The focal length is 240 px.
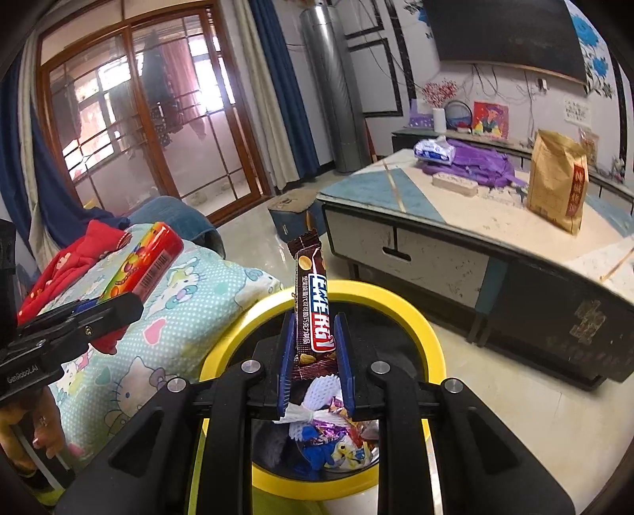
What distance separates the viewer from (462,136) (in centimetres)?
127.8

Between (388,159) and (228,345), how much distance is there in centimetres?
107.2

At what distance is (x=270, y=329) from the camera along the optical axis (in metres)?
0.335

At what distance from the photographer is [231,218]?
6.822 feet

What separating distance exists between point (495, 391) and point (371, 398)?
2.543 ft

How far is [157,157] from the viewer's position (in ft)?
4.900

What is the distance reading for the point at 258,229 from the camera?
175.3 centimetres

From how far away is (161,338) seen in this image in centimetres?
22.9

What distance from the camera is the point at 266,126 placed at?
1.834 m

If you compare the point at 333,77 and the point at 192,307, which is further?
the point at 333,77

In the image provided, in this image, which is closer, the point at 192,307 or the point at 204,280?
the point at 192,307

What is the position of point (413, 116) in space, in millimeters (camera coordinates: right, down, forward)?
(849, -1249, 1714)

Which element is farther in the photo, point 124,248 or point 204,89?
point 204,89

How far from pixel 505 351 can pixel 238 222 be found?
1.992m

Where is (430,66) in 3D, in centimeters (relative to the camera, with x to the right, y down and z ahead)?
(95.2, -159.2, 134.6)

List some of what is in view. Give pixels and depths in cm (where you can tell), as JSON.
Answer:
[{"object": "low coffee table", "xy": [455, 237], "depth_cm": 53.3}, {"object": "brown chocolate bar wrapper", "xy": [313, 305], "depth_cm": 11.5}, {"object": "tube", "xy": [142, 265], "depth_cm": 12.2}, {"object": "brown paper bag", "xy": [558, 182]}]

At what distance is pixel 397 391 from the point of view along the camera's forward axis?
0.214 ft

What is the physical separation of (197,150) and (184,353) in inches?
80.75
